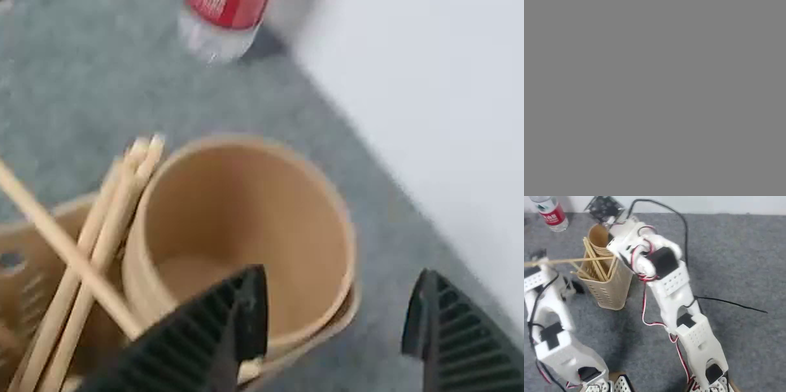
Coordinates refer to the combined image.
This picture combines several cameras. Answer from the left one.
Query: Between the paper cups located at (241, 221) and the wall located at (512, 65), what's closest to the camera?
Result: the paper cups
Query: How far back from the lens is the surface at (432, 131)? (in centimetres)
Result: about 43.6 centimetres
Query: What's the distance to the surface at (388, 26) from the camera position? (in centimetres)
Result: about 42.5 centimetres
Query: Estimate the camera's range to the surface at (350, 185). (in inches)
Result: about 17.6 inches
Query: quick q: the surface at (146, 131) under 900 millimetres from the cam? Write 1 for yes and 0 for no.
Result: 1
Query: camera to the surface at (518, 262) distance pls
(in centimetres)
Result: about 43.1 centimetres
